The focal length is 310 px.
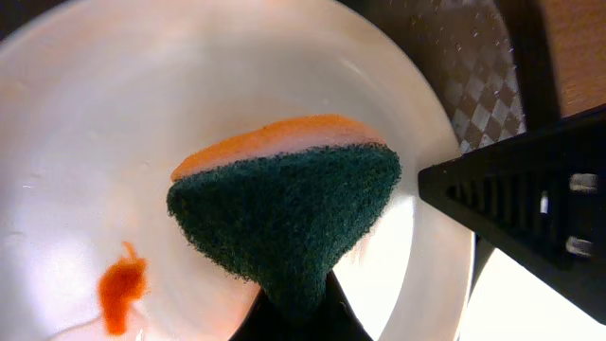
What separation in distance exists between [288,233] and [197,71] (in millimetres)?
75

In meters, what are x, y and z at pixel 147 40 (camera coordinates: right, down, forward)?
(-0.052, -0.043, 0.101)

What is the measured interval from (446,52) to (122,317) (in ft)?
0.628

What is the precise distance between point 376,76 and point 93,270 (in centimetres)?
12.8

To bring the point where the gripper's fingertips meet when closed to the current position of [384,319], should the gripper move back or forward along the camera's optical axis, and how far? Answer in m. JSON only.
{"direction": "forward", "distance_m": 0.045}

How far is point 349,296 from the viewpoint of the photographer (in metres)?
0.134

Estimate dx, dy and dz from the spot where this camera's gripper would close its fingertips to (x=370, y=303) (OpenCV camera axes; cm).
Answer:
(3.1, 2.6, 4.3)

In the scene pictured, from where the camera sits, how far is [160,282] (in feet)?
0.341

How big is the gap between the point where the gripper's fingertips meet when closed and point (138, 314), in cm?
5.6

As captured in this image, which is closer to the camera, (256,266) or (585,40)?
(256,266)

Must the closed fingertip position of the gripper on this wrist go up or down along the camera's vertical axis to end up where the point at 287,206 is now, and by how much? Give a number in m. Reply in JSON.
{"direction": "up", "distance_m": 0.026}

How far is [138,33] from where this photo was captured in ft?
0.325

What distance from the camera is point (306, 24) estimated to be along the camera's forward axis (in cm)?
11.7

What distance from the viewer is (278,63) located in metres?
0.121

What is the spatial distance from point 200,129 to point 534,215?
124 mm

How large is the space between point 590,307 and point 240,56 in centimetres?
14.4

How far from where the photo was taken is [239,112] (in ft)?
0.382

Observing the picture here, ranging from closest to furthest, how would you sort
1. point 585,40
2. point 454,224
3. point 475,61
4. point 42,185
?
point 42,185 < point 454,224 < point 475,61 < point 585,40

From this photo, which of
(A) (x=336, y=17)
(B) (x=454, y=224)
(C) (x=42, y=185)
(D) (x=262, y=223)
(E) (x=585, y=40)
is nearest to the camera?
(D) (x=262, y=223)

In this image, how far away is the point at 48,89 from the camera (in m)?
0.093

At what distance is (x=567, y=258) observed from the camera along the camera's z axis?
0.334ft

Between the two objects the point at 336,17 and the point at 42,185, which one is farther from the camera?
the point at 336,17

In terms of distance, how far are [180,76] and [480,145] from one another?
159mm

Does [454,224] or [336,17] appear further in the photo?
[454,224]

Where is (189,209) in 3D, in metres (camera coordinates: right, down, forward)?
(-0.024, 0.008, 0.065)

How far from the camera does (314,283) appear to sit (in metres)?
0.074

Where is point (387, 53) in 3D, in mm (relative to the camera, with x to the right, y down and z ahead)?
(35, -50, 129)
